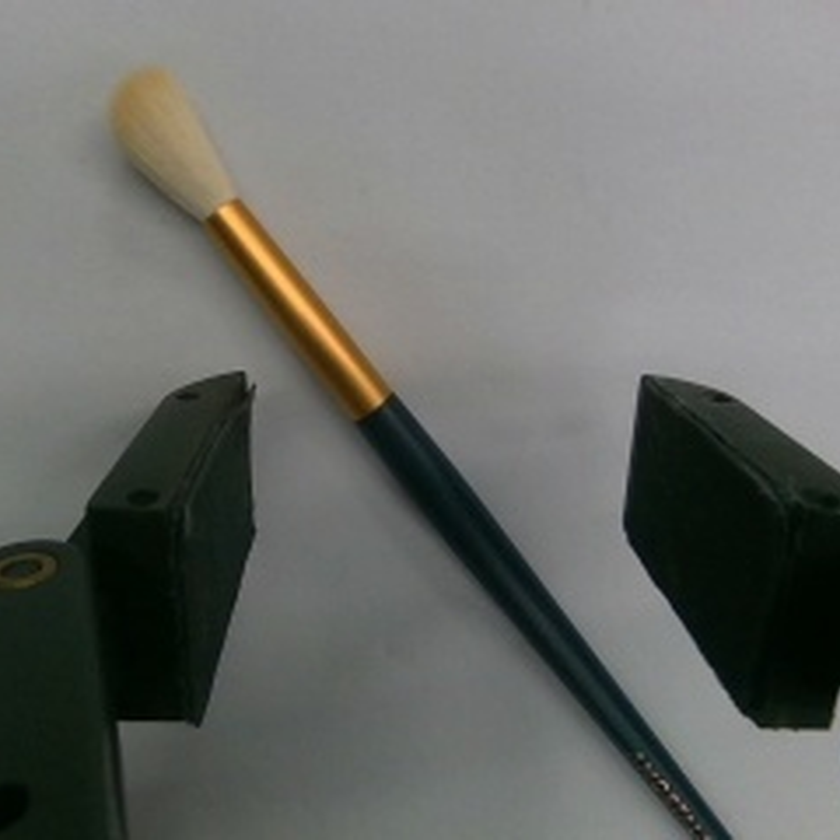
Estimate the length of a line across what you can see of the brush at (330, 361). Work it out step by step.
True size ≈ 12.1 cm
Opposite edges: (124, 80), (588, 713)
Size in the image = √((588 − 124)² + (713 − 80)²) = 785 px
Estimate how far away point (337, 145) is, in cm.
11.6
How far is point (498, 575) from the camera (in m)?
0.120
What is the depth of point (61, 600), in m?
0.060
